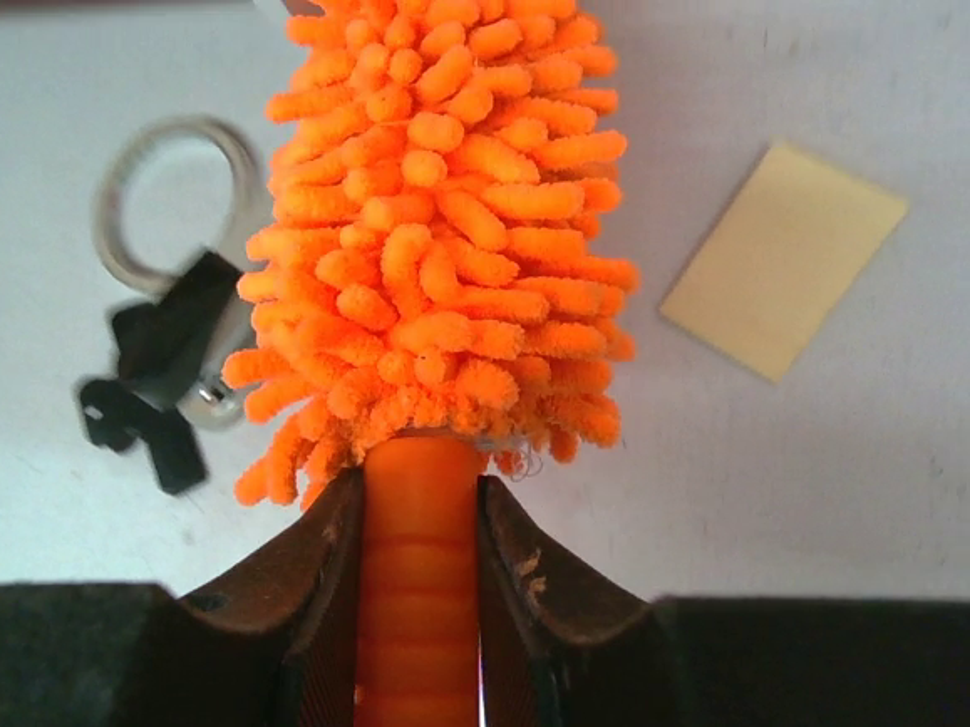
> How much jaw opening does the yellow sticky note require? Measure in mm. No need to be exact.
~51 mm
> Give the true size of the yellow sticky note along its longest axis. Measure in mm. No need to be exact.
~76 mm
